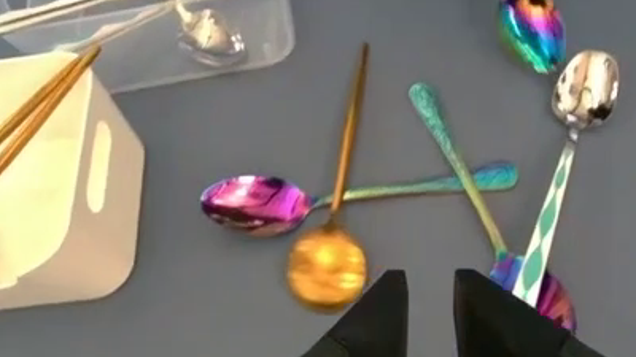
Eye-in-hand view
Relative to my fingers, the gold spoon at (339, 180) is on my left.
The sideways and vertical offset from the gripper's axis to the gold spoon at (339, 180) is 1 in to the left and 2 in down.
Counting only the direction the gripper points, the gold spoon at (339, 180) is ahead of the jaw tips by 9 in.
